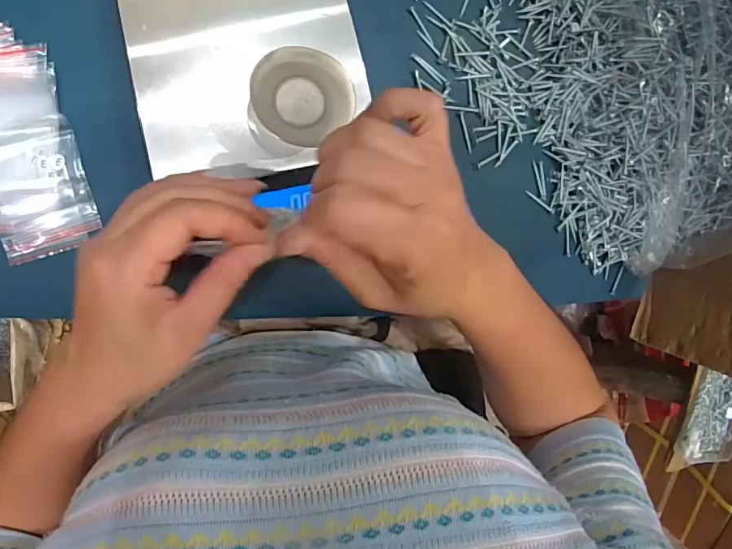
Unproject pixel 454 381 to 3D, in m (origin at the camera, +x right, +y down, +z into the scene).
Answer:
(0.085, 0.098, 0.455)

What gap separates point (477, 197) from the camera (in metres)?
0.416

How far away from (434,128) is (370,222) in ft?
0.184

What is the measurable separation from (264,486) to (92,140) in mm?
263

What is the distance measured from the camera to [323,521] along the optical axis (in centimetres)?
19.5

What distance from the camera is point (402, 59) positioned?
372 millimetres

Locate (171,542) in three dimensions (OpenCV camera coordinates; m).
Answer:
(-0.073, 0.112, 0.173)

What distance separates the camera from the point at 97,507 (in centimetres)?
18.5

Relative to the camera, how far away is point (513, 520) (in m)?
0.204

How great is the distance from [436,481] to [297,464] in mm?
63

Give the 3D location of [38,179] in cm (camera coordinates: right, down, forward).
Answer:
(-23.6, -7.1, 30.3)

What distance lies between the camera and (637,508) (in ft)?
0.788

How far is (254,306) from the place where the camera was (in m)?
0.384

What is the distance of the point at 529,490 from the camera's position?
0.726ft

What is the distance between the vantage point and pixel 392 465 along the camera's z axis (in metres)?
0.215
